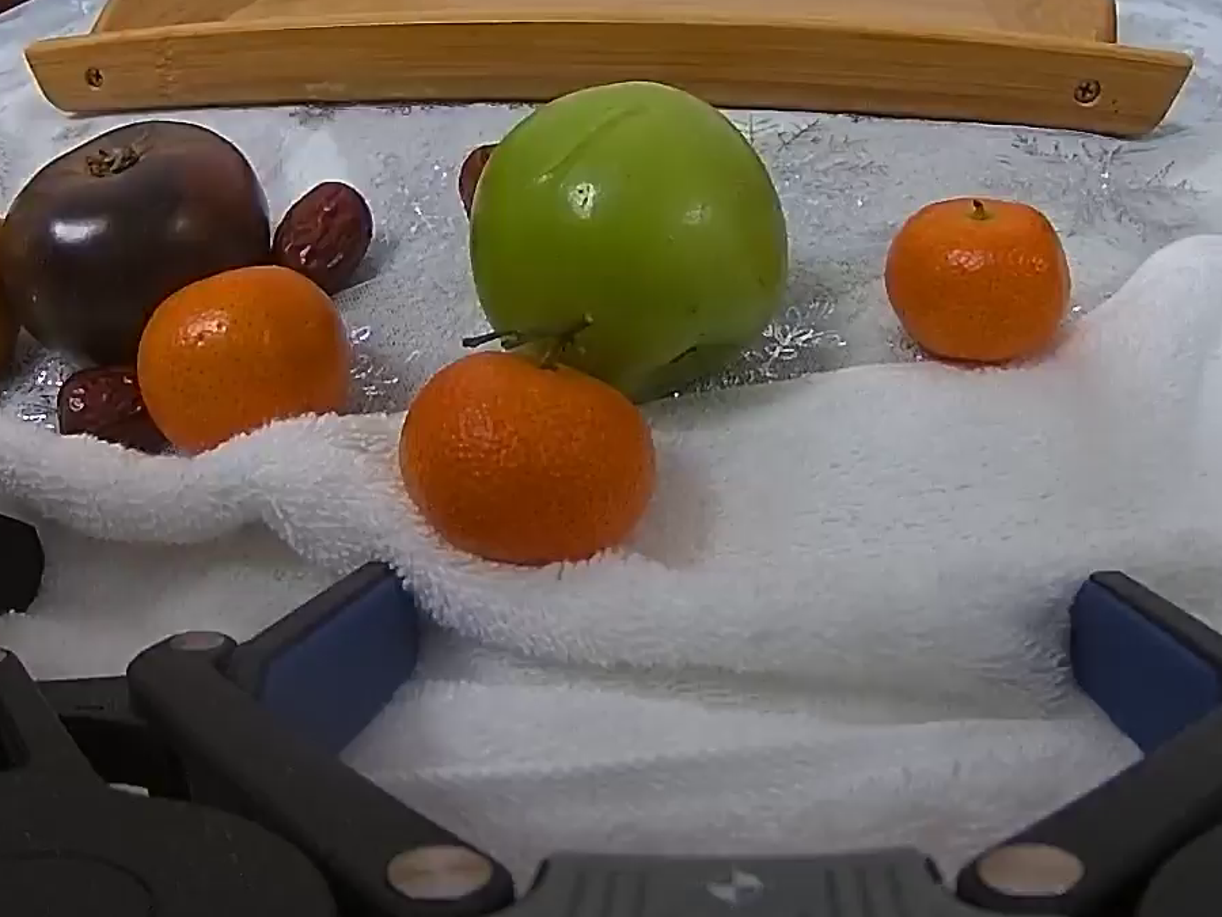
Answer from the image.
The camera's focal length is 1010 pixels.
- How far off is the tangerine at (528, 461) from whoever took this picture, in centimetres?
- That's 13.9 cm.
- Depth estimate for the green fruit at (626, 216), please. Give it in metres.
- About 0.157 m.
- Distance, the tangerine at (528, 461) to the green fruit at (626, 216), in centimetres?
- Straight line: 4.2 cm.
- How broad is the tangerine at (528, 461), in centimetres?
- Around 3.9 cm across.
